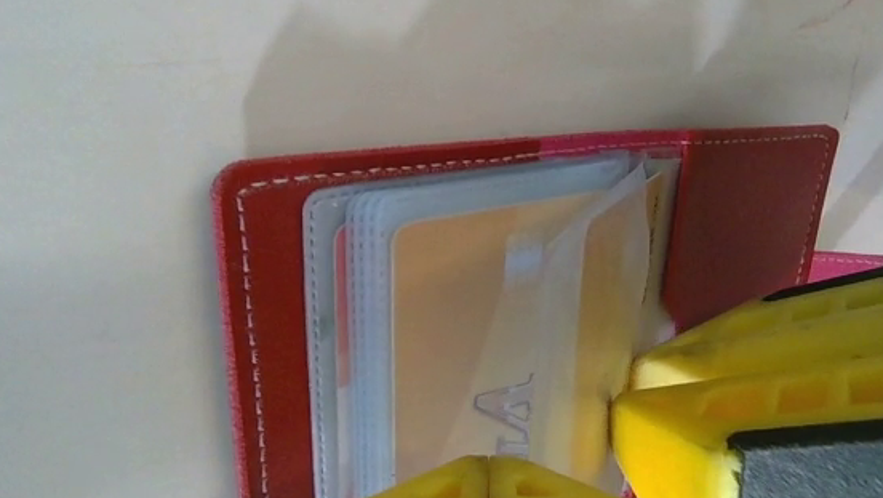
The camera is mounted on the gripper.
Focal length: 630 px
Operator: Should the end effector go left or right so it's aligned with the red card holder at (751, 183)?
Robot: right
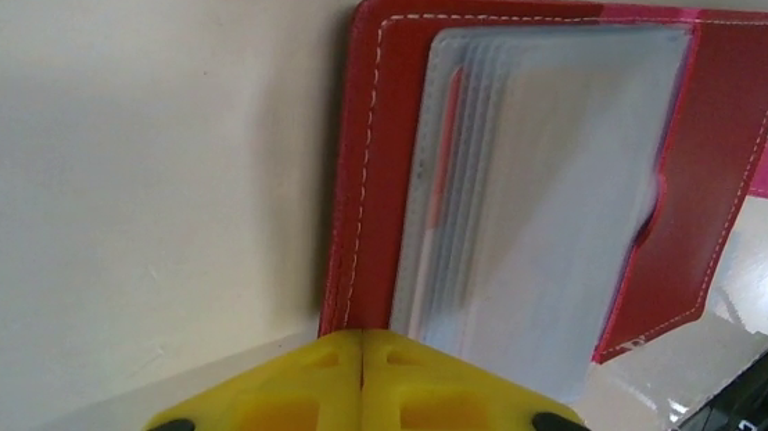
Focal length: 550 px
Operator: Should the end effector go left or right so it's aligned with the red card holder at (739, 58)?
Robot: right
